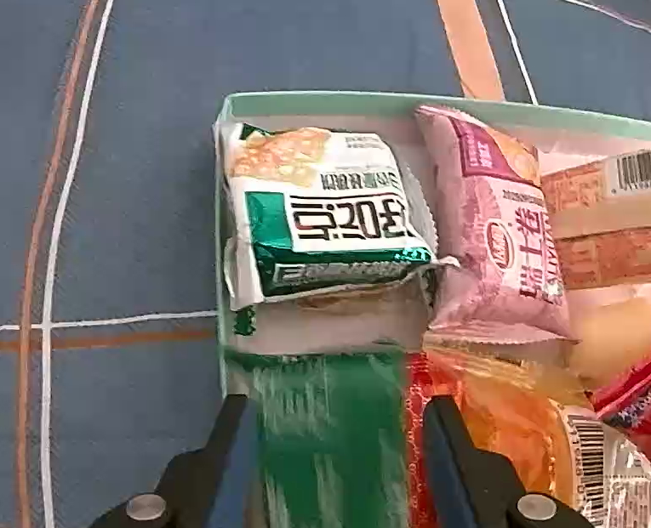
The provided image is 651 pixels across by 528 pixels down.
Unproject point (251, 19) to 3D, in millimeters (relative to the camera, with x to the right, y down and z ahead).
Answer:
(-39, -129, 253)

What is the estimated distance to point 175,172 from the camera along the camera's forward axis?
21.1 cm

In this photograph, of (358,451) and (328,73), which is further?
(328,73)

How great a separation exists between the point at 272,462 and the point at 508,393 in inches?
2.80

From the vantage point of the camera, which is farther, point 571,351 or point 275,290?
point 571,351

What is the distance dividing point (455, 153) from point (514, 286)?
0.187ft

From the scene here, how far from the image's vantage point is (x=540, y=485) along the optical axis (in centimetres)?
12.7

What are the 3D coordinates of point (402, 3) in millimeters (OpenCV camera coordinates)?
(44, -152, 276)

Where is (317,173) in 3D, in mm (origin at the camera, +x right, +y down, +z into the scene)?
(-2, -28, 162)

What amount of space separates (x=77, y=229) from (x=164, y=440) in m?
0.092

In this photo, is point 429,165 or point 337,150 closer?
point 337,150

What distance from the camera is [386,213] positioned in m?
0.160

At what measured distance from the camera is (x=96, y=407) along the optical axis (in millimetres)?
169

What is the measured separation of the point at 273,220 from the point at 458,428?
78 mm

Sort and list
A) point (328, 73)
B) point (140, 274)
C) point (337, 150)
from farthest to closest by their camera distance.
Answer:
point (328, 73), point (140, 274), point (337, 150)

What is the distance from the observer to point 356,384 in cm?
14.6

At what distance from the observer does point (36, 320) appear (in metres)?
0.178

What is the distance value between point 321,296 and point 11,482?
13.3 cm

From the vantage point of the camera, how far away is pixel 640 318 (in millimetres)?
171

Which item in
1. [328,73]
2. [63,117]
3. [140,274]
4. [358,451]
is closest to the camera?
[358,451]

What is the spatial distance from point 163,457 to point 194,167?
0.118 metres

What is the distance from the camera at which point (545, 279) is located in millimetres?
174

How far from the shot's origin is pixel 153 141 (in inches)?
8.50
